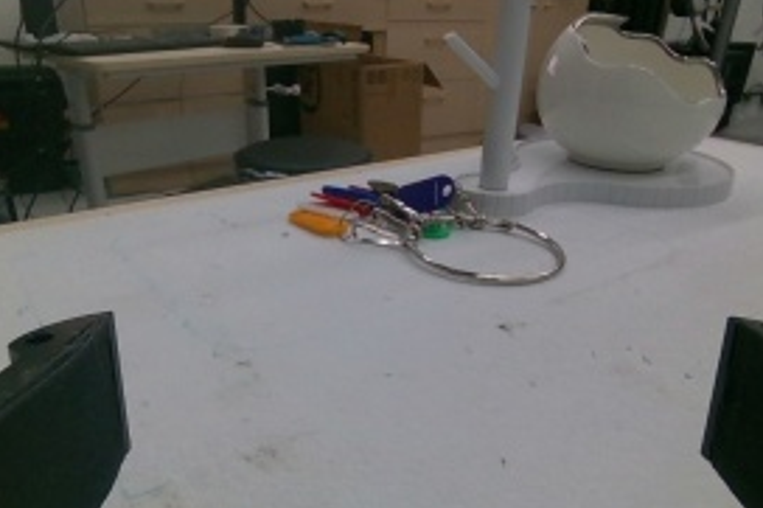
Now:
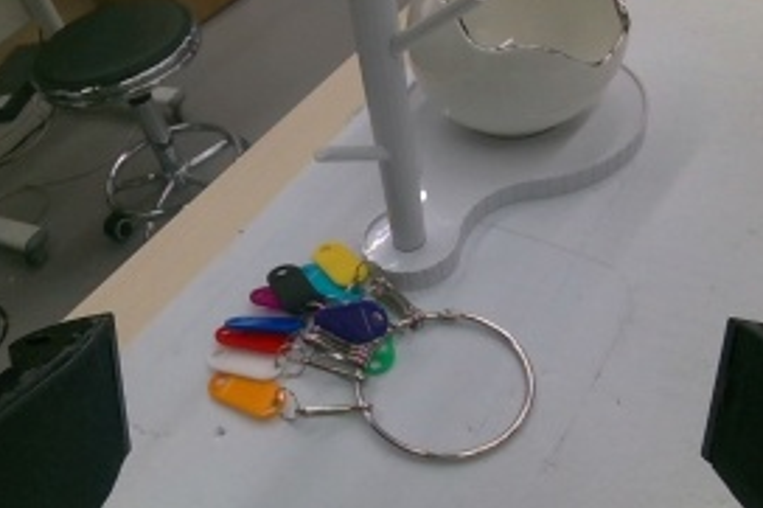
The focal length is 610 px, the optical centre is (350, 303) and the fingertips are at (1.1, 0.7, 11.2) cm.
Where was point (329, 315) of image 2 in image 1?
[406, 190]
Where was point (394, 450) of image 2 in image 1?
[423, 267]
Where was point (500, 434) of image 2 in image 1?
[520, 276]
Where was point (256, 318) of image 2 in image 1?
[346, 193]
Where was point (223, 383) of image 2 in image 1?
[300, 214]
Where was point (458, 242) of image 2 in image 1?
[533, 193]
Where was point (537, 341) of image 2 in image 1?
[580, 251]
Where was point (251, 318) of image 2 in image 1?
[341, 186]
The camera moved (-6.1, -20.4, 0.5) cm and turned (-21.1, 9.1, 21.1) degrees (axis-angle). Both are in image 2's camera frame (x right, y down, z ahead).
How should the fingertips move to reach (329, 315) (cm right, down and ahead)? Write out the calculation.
In image 1: (406, 190)
Lens distortion: small
With the camera's turn undone = (406, 190) rotated by (21.1, -9.1, -21.1) degrees = (213, -64)
Shift in y = -64 − 315 = -379 px
Pixels from centre = -64 − 303 = -367 px
Depth = (focal length × move down − pixels from centre × move ahead) ÷ shift = (610 × (-20.4) − (-367) × 0.5) ÷ (-379) = (-12444 − (-183.5)) ÷ (-379) = -12260.5 ÷ (-379) = 32.3 cm
Right of the camera = (x − centre x) × depth ÷ focal length = (329 − 350) × 32.3 ÷ 610 = -1.1 cm
Down from the camera = (y − centre y) × depth ÷ focal length = (315 − 303) × 32.3 ÷ 610 = 0.6 cm
From the fingertips = (right, down, depth) − fingertips = (-1.1, 0.6, 32.3) − (1.1, 0.7, 11.2) = (-2.2, -0.1, 21.1) cm
Would closing now pinch that exact spot? no
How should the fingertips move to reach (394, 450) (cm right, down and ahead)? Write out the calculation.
In image 1: (423, 267)
Lens distortion: small
With the camera's turn undone = (423, 267) rotated by (21.1, -9.1, -21.1) degrees = (266, 22)
Shift in y = 22 − 450 = -428 px
Pixels from centre = 22 − 303 = -281 px
Depth = (focal length × move down − pixels from centre × move ahead) ÷ shift = (610 × (-20.4) − (-281) × 0.5) ÷ (-428) = (-12444 − (-140.5)) ÷ (-428) = -12303.5 ÷ (-428) = 28.7 cm
Right of the camera = (x − centre x) × depth ÷ focal length = (394 − 350) × 28.7 ÷ 610 = 2.1 cm
Down from the camera = (y − centre y) × depth ÷ focal length = (450 − 303) × 28.7 ÷ 610 = 6.9 cm
From the fingertips = (right, down, depth) − fingertips = (2.1, 6.9, 28.7) − (1.1, 0.7, 11.2) = (1.0, 6.2, 17.5) cm
Would closing now pinch that exact spot? no
